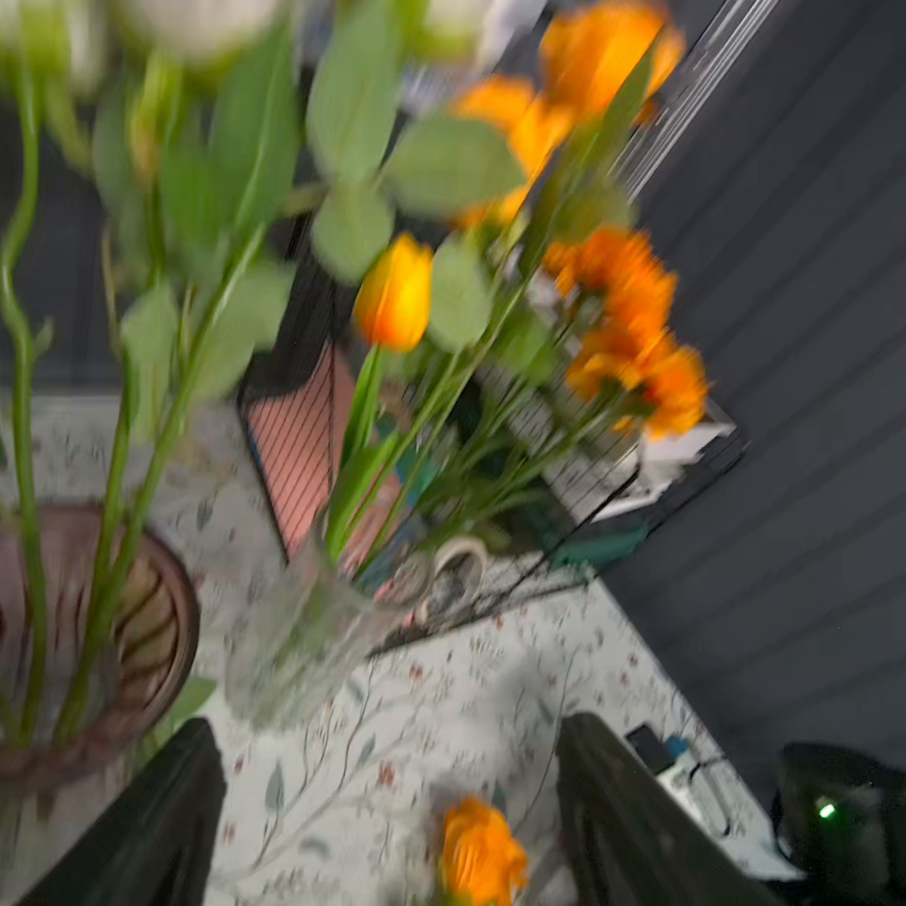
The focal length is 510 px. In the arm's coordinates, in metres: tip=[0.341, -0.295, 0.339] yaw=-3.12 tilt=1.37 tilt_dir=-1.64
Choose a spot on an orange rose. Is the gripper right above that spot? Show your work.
Orange rose: pixel (538, 140)
Going straight down, the gripper lands: below the picture
Offset right in the picture ≈ 0.043 m
Offset up in the picture ≈ 0.221 m
Picture right, in the arm's axes = (cos(yaw), sin(yaw)) = (cos(-3.12), sin(-3.12)) = (-1.000, -0.022)
Picture up, in the arm's axes = (-sin(yaw), cos(yaw)) = (0.022, -1.000)
Move = offset right × picture right + offset up × picture up = 0.043 × (-1.000, -0.022) + 0.221 × (0.022, -1.000) = (-0.038, -0.222) m
Target = tip + move = (0.341, -0.295) + (-0.038, -0.222) = (0.303, -0.517) m
Distance to move = √((-0.038)² + (-0.222)²) = 0.225 m
Lined up (within 0.02 m)? 0.225 ≥ 0.02, so no
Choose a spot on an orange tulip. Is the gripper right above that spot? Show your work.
Orange tulip: pixel (392, 303)
Going straight down, the gripper lands: below the picture
Offset right in the picture ≈ 0.004 m
Offset up in the picture ≈ 0.178 m
Picture right, in the arm's axes = (cos(yaw), sin(yaw)) = (cos(-3.12), sin(-3.12)) = (-1.000, -0.022)
Picture up, in the arm's axes = (-sin(yaw), cos(yaw)) = (0.022, -1.000)
Move = offset right × picture right + offset up × picture up = 0.004 × (-1.000, -0.022) + 0.178 × (0.022, -1.000) = (0.000, -0.178) m
Target = tip + move = (0.341, -0.295) + (0.000, -0.178) = (0.341, -0.473) m
Distance to move = √(0.000² + (-0.178)²) = 0.178 m
Lined up (within 0.02 m)? 0.178 ≥ 0.02, so no
